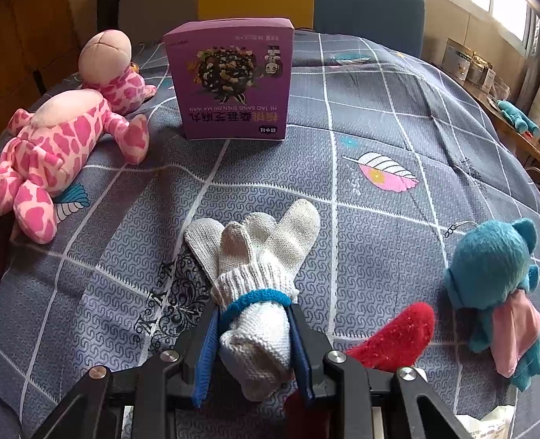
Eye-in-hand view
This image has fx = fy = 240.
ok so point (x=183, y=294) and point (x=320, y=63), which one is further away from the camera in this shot point (x=320, y=63)
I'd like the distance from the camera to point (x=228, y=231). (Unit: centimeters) 15
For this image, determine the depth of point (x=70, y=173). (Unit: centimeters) 17
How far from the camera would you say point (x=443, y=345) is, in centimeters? 12
